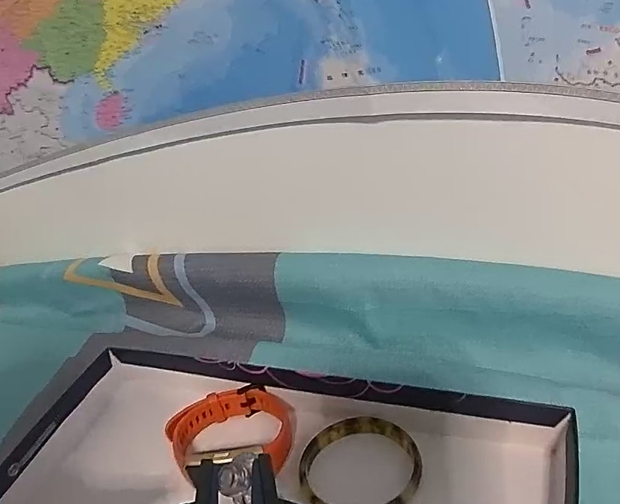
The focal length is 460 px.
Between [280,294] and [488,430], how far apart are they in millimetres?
178

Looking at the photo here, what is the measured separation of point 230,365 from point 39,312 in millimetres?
322

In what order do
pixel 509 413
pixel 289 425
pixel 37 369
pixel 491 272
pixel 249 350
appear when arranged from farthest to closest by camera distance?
pixel 37 369, pixel 249 350, pixel 491 272, pixel 289 425, pixel 509 413

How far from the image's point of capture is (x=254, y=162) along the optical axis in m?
0.314

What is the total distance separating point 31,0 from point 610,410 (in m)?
0.494

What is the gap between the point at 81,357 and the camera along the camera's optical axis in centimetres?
34.1

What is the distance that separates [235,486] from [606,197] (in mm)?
255

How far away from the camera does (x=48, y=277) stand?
1.421 ft

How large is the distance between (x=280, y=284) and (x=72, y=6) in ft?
0.896

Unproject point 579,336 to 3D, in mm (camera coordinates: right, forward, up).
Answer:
(174, 254, -42)

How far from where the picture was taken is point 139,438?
0.822 feet

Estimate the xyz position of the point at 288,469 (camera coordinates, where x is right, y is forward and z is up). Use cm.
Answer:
(-0.9, 21.5, -11.0)

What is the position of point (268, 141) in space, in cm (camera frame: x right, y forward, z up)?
(-2.6, 30.3, 7.5)

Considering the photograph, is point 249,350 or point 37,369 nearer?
point 249,350

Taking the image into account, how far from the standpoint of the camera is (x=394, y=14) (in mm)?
234

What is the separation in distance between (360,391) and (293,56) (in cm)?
20.0

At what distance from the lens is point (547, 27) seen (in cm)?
20.5

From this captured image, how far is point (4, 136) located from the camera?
383 millimetres

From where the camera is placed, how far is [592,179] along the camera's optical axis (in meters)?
0.233

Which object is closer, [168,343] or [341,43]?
[341,43]

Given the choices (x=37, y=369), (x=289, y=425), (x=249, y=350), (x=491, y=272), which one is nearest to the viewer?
(x=289, y=425)

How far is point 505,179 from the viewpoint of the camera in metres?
0.257
